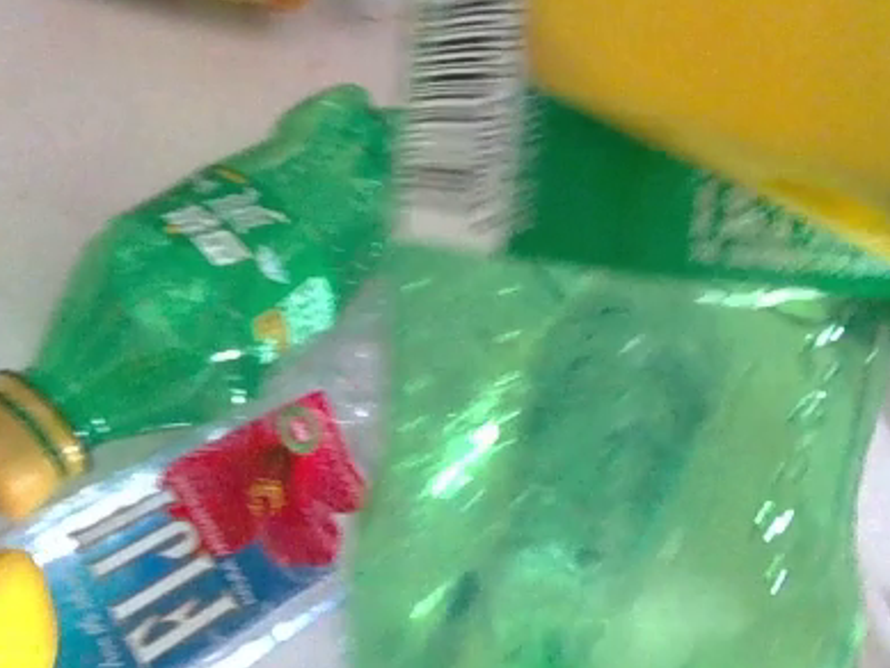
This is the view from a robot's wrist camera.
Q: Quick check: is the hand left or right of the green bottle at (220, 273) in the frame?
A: Right
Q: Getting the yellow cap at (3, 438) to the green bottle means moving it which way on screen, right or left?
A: Right
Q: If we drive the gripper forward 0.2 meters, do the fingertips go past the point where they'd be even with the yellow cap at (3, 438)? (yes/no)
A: Yes
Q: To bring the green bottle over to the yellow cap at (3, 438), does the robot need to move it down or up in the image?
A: Down
